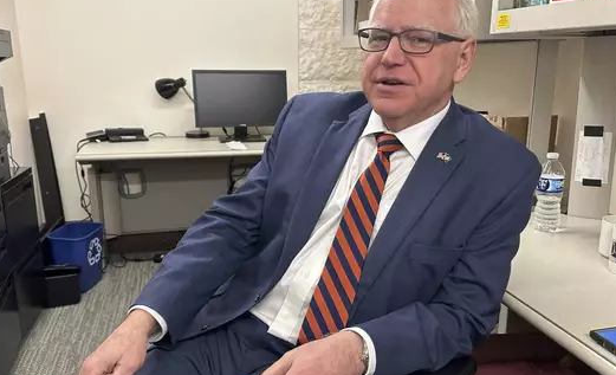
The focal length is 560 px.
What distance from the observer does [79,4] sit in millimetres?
3554

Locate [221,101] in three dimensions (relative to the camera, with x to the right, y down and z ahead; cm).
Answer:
(-56, -55, 364)

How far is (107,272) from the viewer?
3.41 meters

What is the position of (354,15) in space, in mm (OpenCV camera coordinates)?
(246, -913, 3025)

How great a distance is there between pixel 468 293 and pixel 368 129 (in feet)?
1.48

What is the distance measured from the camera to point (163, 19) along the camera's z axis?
12.1 ft

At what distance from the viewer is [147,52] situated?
3.69m

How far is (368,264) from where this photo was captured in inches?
46.3

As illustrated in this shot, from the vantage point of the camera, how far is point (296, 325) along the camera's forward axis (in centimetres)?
123

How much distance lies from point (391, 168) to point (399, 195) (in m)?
0.11

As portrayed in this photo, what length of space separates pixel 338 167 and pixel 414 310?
0.39 metres

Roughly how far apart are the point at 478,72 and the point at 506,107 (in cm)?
20

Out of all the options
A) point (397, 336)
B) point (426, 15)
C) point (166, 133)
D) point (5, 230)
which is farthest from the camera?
point (166, 133)

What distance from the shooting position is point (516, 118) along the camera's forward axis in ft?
7.05

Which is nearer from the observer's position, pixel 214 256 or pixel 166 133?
pixel 214 256

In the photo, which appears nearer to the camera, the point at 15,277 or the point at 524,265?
the point at 524,265

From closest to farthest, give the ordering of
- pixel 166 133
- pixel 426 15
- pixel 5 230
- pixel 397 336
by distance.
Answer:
1. pixel 397 336
2. pixel 426 15
3. pixel 5 230
4. pixel 166 133

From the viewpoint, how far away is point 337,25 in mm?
3862

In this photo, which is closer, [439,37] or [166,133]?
[439,37]

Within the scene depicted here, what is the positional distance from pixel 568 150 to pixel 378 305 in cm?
135

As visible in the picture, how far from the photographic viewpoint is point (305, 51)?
3896 mm

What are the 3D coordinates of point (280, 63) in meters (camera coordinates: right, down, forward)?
(-0.19, -0.85, 3.90)

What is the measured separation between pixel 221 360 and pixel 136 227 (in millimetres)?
2487
